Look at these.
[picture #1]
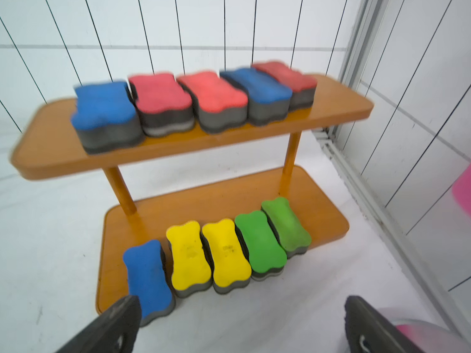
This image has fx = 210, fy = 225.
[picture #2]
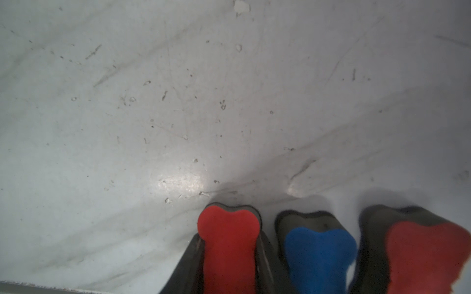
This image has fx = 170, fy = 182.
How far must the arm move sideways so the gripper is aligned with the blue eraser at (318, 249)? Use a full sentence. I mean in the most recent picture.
Seen from the wrist camera, the blue eraser at (318, 249) is offset from the fingertips by 4.4 cm to the right.
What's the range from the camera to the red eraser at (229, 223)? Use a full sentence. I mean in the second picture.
From where the picture was taken, the red eraser at (229, 223) is about 8.7 cm away.
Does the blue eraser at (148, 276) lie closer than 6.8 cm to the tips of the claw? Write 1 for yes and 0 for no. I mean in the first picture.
0
